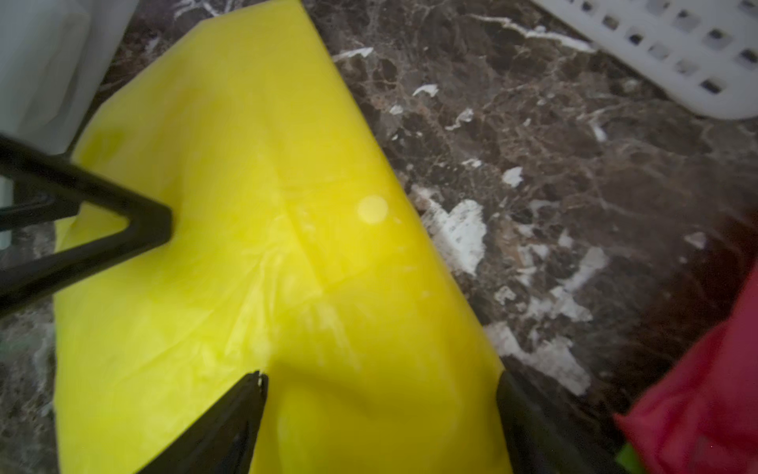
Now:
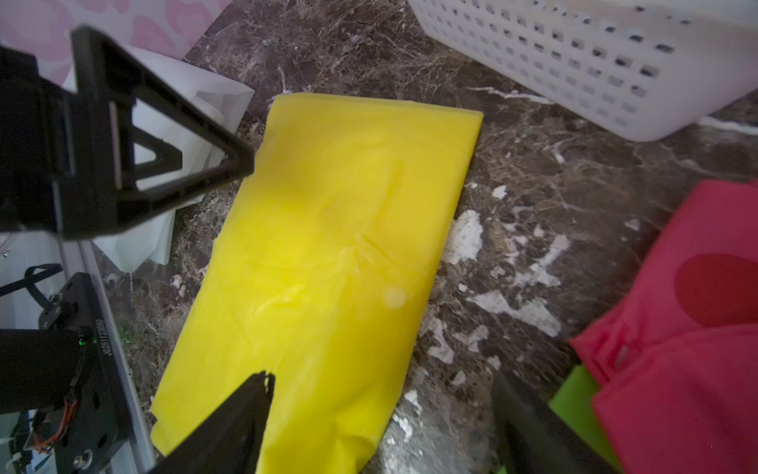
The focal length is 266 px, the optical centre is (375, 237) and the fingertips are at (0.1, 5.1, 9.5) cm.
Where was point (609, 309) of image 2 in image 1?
[667, 367]
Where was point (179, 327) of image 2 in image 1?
[29, 346]
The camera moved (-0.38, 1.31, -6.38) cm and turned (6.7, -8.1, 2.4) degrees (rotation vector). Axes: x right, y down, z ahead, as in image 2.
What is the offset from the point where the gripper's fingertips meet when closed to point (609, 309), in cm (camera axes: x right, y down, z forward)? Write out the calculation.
Same point in image 1: (667, 367)
Lens distortion: small
Without the rotation = (667, 367) rotated by (-6.7, 8.1, -2.4) degrees = (803, 424)
Shift in x = 803 - 609 = 194 px
Pixels from centre = 803 - 375 = 428 px
Depth = (focal length * move right - pixels from centre * move ahead) / shift = (266 * (-0.38) - 428 * (-6.38)) / 194 = (-101.08 - (-2730.64)) / 194 = 2629.56 / 194 = 13.6 cm
Right of the camera ≈ 12.0 cm
Down from the camera ≈ 3.4 cm
From the fingertips = (right, down, depth) - fingertips = (12.0, 3.4, 13.6) - (0.1, 5.1, 9.5) = (11.9, -1.7, 4.1) cm
If I closed now, would that point be between the fingertips? no
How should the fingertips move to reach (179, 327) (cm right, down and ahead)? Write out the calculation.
Same point in image 1: (29, 346)
Lens distortion: small
Without the rotation = (29, 346) rotated by (-6.7, 8.1, -2.4) degrees = (105, 377)
Shift in x = 105 - 179 = -74 px
Pixels from centre = 105 - 375 = -270 px
Depth = (focal length * move right - pixels from centre * move ahead) / shift = (266 * (-0.38) - (-270) * (-6.38)) / (-74) = (-101.08 - 1722.6) / (-74) = -1823.68 / (-74) = 24.6 cm
Right of the camera ≈ -18.2 cm
Down from the camera ≈ 7.8 cm
From the fingertips = (right, down, depth) - fingertips = (-18.2, 7.8, 24.6) - (0.1, 5.1, 9.5) = (-18.3, 2.7, 15.1) cm
If I closed now, would that point be between the fingertips? no
